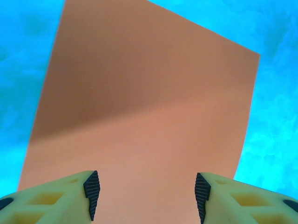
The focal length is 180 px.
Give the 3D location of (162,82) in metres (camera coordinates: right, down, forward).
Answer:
(0.015, -0.027, 0.163)

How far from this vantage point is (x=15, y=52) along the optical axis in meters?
0.124

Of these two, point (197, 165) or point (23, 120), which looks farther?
point (197, 165)

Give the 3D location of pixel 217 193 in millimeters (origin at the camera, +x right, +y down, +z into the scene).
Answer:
(27, 30, 68)

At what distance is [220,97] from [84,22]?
140 mm

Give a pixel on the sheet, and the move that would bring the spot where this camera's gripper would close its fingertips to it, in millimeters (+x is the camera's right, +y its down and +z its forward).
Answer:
(149, 107), offset (2, -39, 66)

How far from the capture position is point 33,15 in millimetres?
127

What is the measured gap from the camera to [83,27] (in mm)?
138

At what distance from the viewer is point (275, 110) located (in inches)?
8.41

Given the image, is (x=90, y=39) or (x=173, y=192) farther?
(x=173, y=192)

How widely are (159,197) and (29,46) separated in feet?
0.525

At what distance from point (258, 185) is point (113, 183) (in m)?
0.169

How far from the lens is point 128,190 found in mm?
157

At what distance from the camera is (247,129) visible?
0.655 ft

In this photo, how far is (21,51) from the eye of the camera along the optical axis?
125mm

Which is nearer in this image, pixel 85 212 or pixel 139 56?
pixel 85 212

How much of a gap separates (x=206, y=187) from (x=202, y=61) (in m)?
0.130

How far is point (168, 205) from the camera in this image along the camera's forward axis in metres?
0.171
